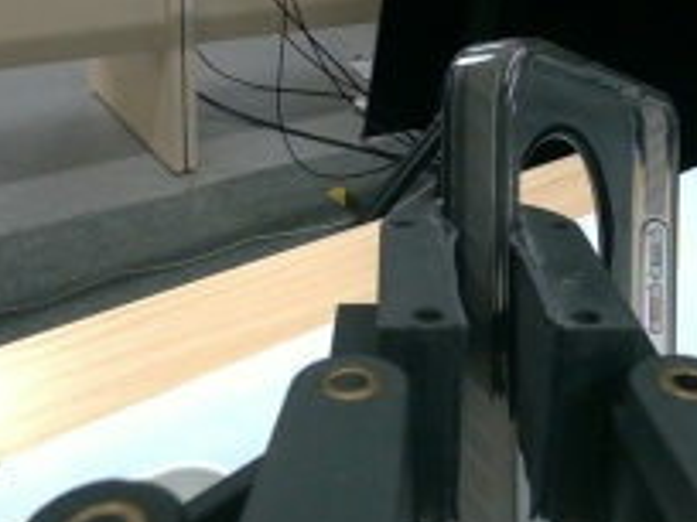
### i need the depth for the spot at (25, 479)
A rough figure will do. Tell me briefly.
Approximately 0.3 meters.

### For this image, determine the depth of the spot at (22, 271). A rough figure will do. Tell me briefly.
Somewhere near 1.5 meters.

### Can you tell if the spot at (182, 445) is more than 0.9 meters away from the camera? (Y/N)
N

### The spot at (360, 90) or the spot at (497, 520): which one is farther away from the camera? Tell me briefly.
That's the spot at (360, 90).

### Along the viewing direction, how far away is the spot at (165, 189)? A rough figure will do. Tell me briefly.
Close to 1.8 meters.

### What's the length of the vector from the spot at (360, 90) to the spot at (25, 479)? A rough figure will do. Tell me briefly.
1.7 meters

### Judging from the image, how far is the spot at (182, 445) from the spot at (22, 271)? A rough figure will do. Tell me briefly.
Looks like 1.3 meters.

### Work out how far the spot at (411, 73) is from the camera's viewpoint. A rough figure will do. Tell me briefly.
About 1.6 meters from the camera.

